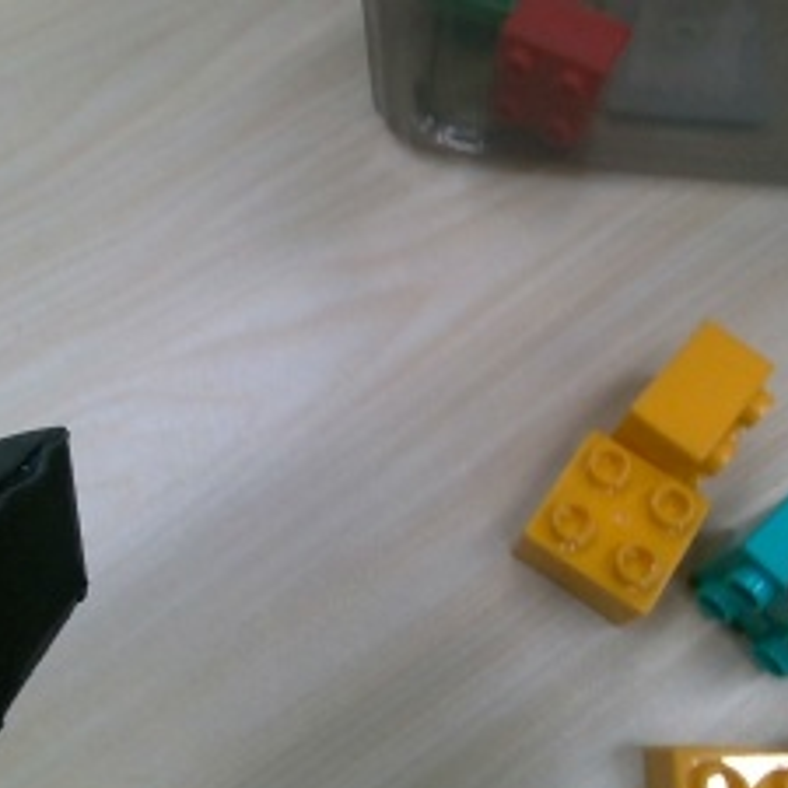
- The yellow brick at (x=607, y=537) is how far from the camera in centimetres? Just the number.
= 17.0
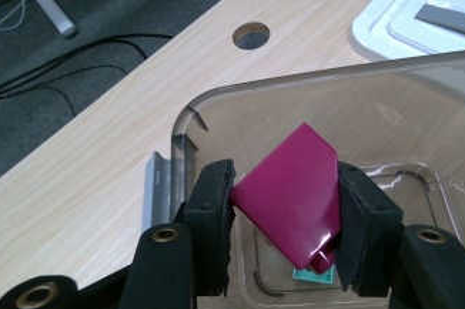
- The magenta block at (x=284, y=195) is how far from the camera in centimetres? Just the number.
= 9.6
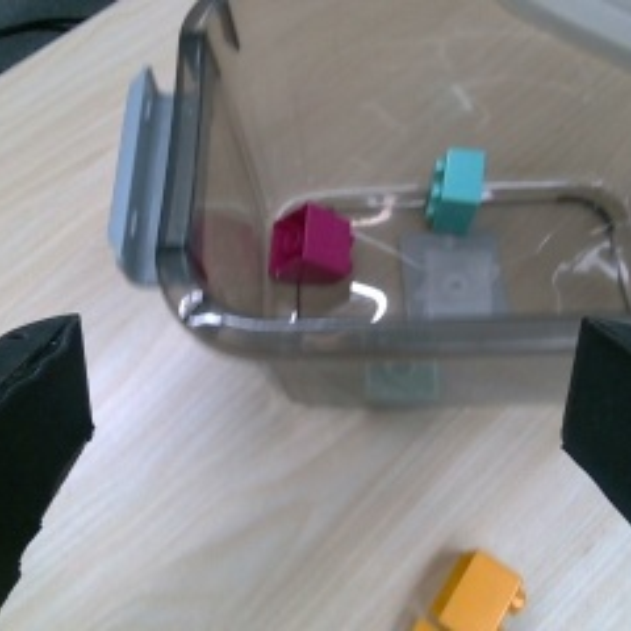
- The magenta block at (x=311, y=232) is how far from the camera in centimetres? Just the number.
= 28.9
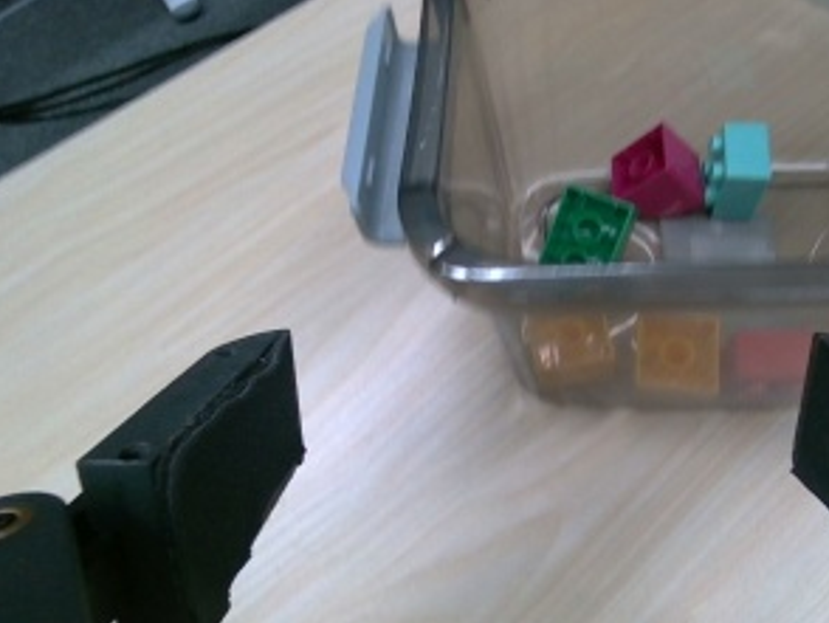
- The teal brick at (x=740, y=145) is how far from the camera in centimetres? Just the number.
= 27.2
